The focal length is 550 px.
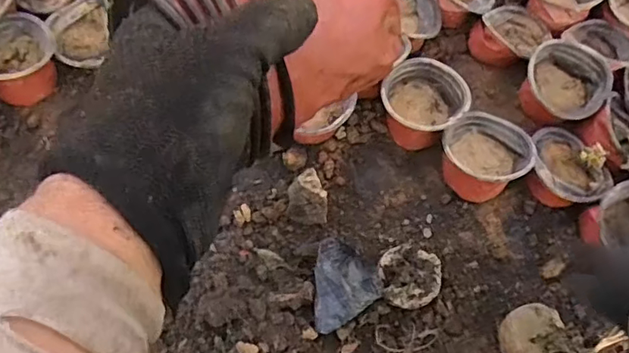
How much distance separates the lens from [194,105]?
0.572 feet

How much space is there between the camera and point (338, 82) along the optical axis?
0.267m

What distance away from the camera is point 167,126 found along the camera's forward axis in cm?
17.0

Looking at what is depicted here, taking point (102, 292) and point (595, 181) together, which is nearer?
point (102, 292)

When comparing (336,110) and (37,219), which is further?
(336,110)

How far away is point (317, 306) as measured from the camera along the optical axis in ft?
1.861

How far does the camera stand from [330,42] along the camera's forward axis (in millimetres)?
249

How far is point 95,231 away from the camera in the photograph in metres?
0.153

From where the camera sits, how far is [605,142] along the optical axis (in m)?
0.650

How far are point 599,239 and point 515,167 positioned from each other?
0.117 m

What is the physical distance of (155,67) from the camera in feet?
0.580

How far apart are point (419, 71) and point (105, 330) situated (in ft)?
1.879

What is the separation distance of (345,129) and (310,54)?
0.438 metres

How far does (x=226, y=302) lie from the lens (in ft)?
1.777

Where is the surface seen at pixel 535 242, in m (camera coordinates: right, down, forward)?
(0.261, 0.078, 0.647)

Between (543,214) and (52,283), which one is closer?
(52,283)

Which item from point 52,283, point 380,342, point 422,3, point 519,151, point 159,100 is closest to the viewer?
point 52,283

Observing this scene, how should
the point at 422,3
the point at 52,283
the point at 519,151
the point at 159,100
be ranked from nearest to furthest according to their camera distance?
the point at 52,283
the point at 159,100
the point at 519,151
the point at 422,3

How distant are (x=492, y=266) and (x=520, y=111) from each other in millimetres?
212

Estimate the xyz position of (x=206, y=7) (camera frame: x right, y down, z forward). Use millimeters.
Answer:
(-43, -66, 216)

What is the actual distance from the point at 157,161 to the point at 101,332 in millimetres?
51

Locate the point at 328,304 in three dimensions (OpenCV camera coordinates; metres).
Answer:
(0.014, 0.131, 0.562)

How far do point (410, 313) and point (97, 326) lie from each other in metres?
0.493
